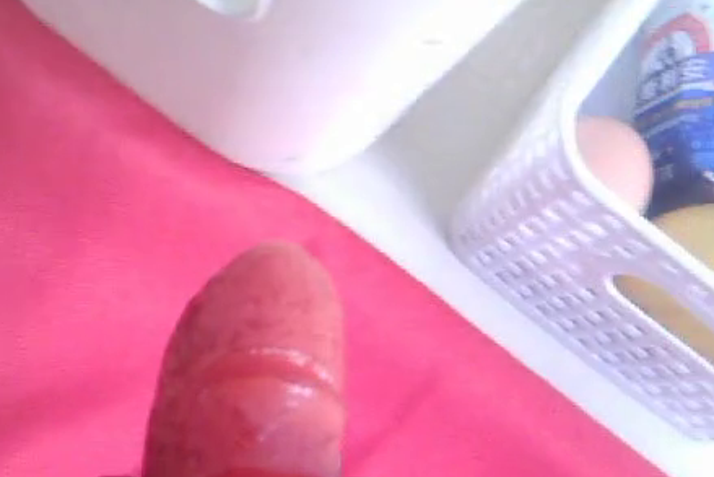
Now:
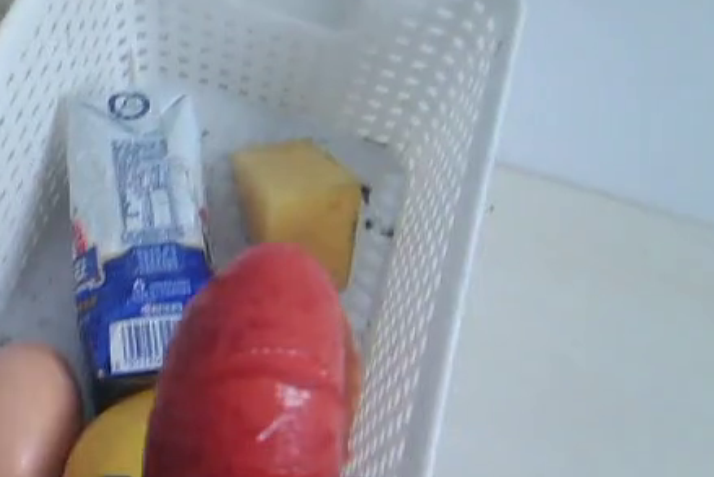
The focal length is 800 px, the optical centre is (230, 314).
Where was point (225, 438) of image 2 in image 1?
moved
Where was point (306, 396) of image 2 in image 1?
moved
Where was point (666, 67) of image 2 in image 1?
out of view
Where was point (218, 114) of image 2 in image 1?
out of view
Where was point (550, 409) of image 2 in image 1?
out of view
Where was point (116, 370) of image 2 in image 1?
out of view
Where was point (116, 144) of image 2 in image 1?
out of view
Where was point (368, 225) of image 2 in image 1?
out of view
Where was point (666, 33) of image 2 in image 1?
out of view
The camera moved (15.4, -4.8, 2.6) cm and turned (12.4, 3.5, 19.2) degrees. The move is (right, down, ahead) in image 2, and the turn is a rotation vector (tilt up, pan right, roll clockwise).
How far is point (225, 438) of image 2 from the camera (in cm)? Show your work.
Same point in image 1: it moved, so can't triangulate
Estimated depth ≈ 9.8 cm
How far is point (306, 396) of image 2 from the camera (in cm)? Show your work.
Same point in image 1: it moved, so can't triangulate
Estimated depth ≈ 10.2 cm
